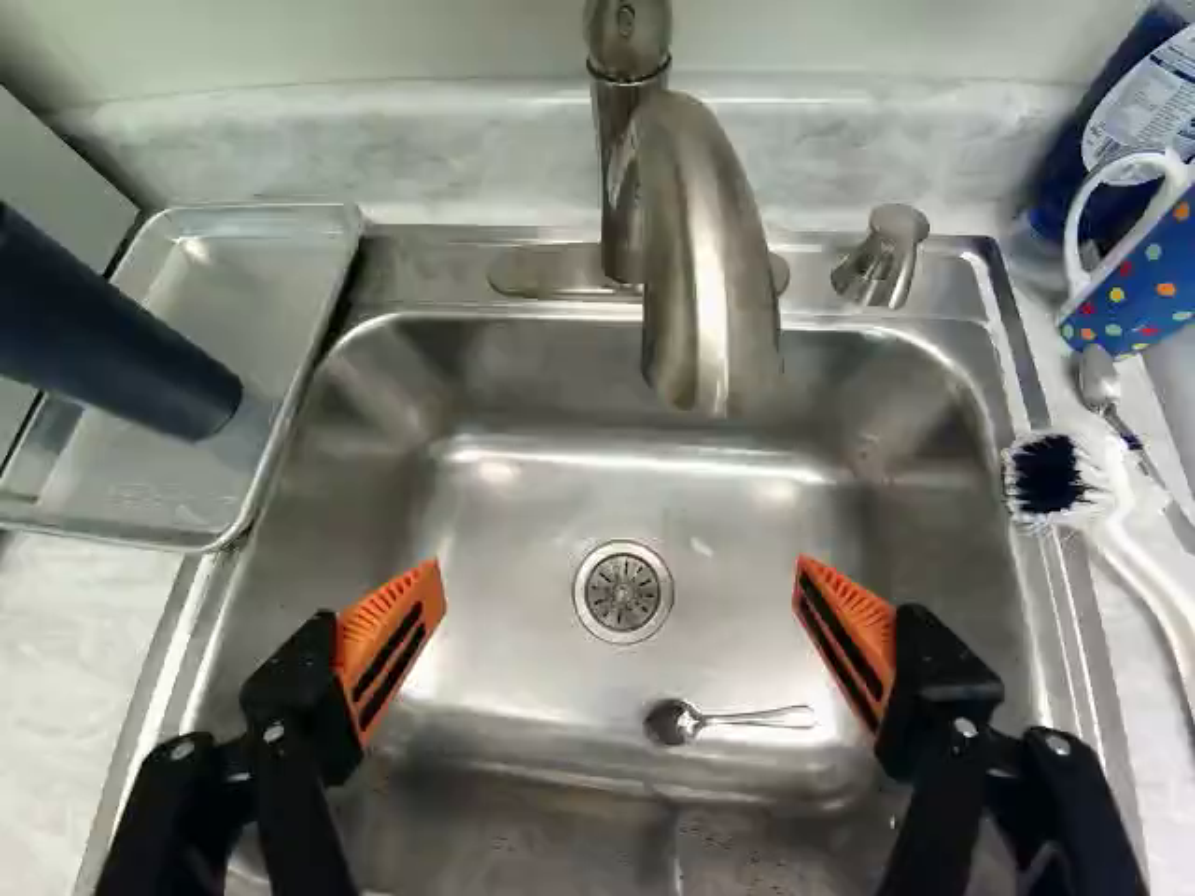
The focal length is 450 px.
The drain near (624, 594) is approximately 11.3 cm in width.
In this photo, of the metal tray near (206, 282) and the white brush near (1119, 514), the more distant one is the metal tray.
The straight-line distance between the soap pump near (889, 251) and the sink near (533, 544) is 43.8 cm.
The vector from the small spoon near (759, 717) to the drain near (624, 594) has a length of 18.2 cm.
